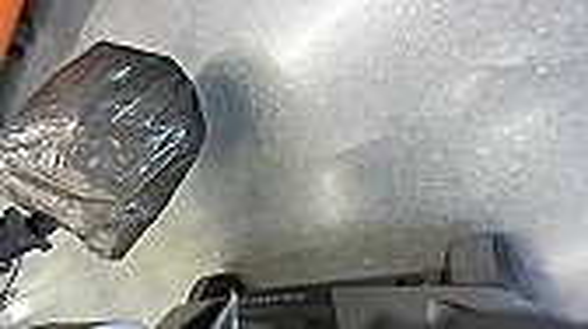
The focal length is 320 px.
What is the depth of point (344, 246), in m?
0.612
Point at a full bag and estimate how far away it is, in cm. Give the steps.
Location: (113, 141)
Edges: (50, 218), (156, 57)
Apparent size = √((156 - 50)² + (218 - 57)²) = 193 px
Real size ≈ 30.7 cm
Depth = focal length · real size / apparent size = 320 · 30.7 / 193 = 50.9 cm
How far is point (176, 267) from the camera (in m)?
0.937
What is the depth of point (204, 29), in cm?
67.1
